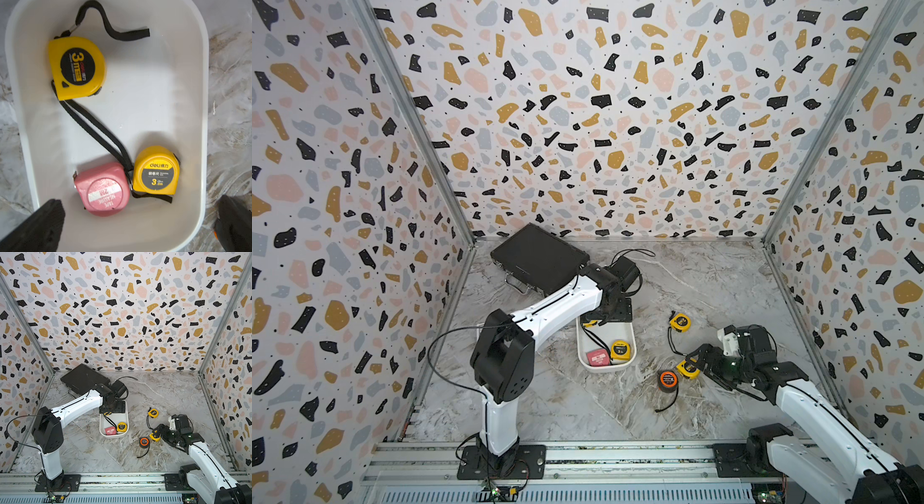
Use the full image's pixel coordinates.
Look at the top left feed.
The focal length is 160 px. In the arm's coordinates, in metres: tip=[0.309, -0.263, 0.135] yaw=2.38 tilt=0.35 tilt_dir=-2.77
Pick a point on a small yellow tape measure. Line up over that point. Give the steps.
Small yellow tape measure: pixel (155, 169)
Spot straight below the gripper: (127, 140)
Error right in the image: about 0.030 m
Error up in the image: about -0.028 m
Image right, in the arm's axes = (cos(yaw), sin(yaw)) = (cos(2.38), sin(2.38)) = (-0.724, 0.690)
Image up, in the arm's axes = (-sin(yaw), cos(yaw)) = (-0.690, -0.724)
Move = error right * image right + error up * image up = 0.030 * (-0.724, 0.690) + (-0.028) * (-0.690, -0.724) = (-0.002, 0.041) m
Target = tip + move = (0.309, -0.263) + (-0.002, 0.041) = (0.307, -0.222) m
Length of the move = sqrt((-0.002)^2 + 0.041^2) = 0.041 m
Lined up already (within 0.02 m)? 0.041 >= 0.02, so no
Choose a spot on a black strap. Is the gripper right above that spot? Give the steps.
Black strap: pixel (92, 130)
Spot straight below the gripper: (127, 140)
Error right in the image: about -0.044 m
Error up in the image: about 0.014 m
Image right, in the arm's axes = (cos(yaw), sin(yaw)) = (cos(2.38), sin(2.38)) = (-0.724, 0.690)
Image up, in the arm's axes = (-sin(yaw), cos(yaw)) = (-0.690, -0.724)
Move = error right * image right + error up * image up = -0.044 * (-0.724, 0.690) + 0.014 * (-0.690, -0.724) = (0.022, -0.040) m
Target = tip + move = (0.309, -0.263) + (0.022, -0.040) = (0.331, -0.303) m
Length of the move = sqrt(0.022^2 + (-0.040)^2) = 0.046 m
Lined up (within 0.02 m)? 0.046 >= 0.02, so no
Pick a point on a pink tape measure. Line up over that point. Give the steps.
Pink tape measure: pixel (102, 193)
Spot straight below the gripper: (127, 140)
Error right in the image: about -0.032 m
Error up in the image: about -0.054 m
Image right, in the arm's axes = (cos(yaw), sin(yaw)) = (cos(2.38), sin(2.38)) = (-0.724, 0.690)
Image up, in the arm's axes = (-sin(yaw), cos(yaw)) = (-0.690, -0.724)
Move = error right * image right + error up * image up = -0.032 * (-0.724, 0.690) + (-0.054) * (-0.690, -0.724) = (0.060, 0.017) m
Target = tip + move = (0.309, -0.263) + (0.060, 0.017) = (0.369, -0.246) m
Length of the move = sqrt(0.060^2 + 0.017^2) = 0.062 m
Lined up already (within 0.02 m)? 0.062 >= 0.02, so no
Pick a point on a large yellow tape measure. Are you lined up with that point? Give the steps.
Large yellow tape measure: pixel (76, 67)
Spot straight below the gripper: (127, 140)
Error right in the image: about -0.052 m
Error up in the image: about 0.082 m
Image right, in the arm's axes = (cos(yaw), sin(yaw)) = (cos(2.38), sin(2.38)) = (-0.724, 0.690)
Image up, in the arm's axes = (-sin(yaw), cos(yaw)) = (-0.690, -0.724)
Move = error right * image right + error up * image up = -0.052 * (-0.724, 0.690) + 0.082 * (-0.690, -0.724) = (-0.019, -0.095) m
Target = tip + move = (0.309, -0.263) + (-0.019, -0.095) = (0.290, -0.358) m
Length of the move = sqrt((-0.019)^2 + (-0.095)^2) = 0.097 m
Lined up (within 0.02 m)? 0.097 >= 0.02, so no
